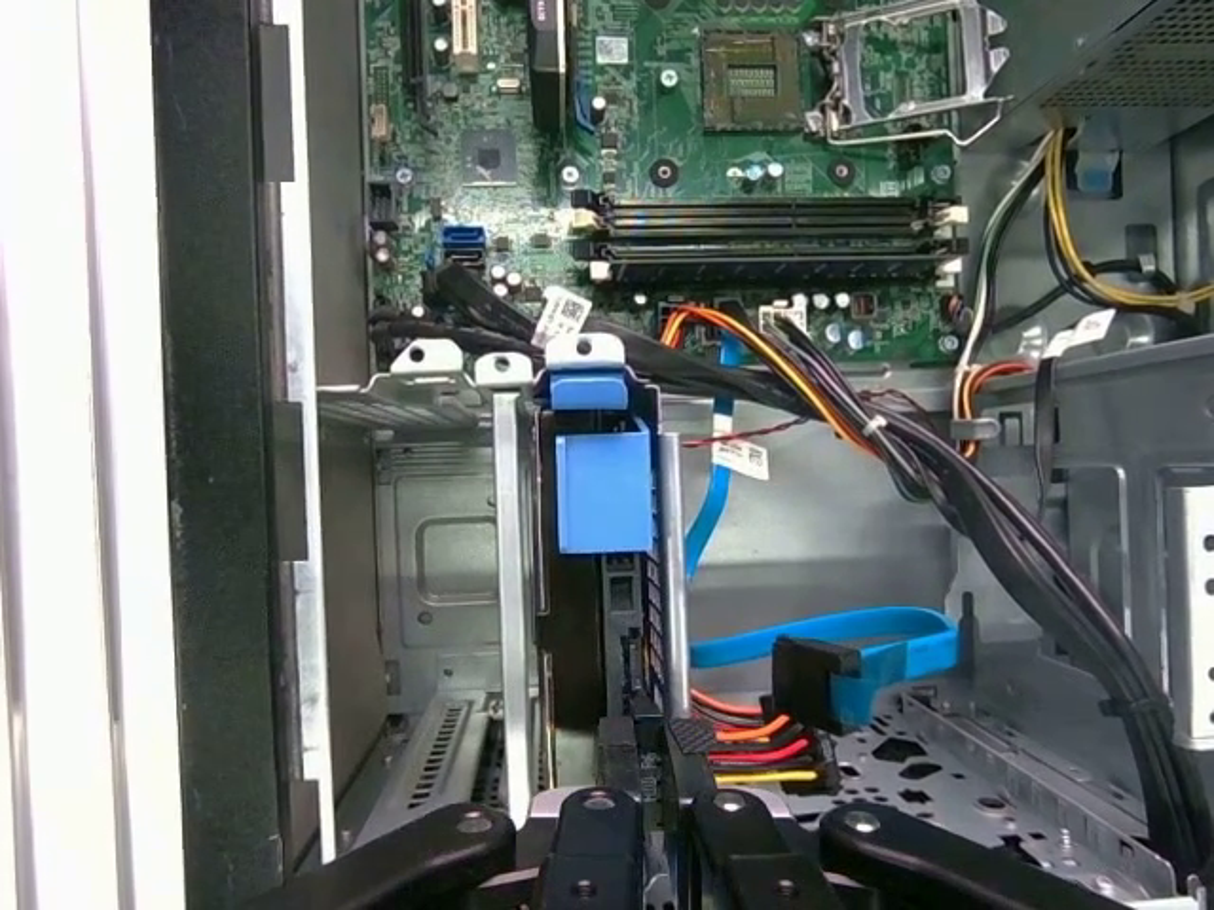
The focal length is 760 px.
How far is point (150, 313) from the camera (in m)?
0.314
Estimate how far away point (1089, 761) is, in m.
0.254
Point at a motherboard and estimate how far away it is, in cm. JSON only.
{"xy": [626, 152], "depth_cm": 30.9}
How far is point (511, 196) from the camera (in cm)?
30.5
